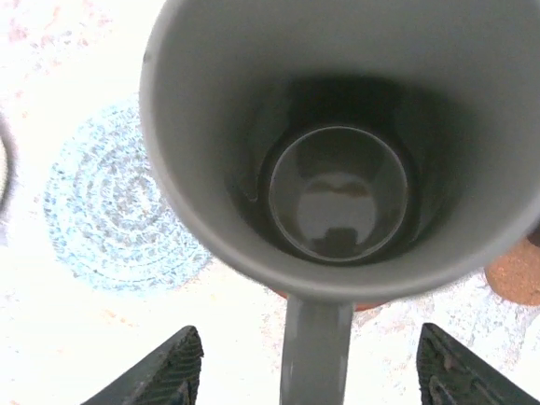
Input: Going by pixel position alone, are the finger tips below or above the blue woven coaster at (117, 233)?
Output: below
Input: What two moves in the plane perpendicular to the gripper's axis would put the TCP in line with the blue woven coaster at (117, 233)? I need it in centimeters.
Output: 9.9 cm to the left / 2.0 cm down
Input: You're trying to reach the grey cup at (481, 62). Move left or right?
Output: right
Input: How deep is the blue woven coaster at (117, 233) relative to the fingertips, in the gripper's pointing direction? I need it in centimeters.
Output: 9.3 cm
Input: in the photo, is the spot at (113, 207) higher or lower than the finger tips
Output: higher
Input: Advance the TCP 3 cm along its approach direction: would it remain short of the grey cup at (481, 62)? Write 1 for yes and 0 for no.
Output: 0
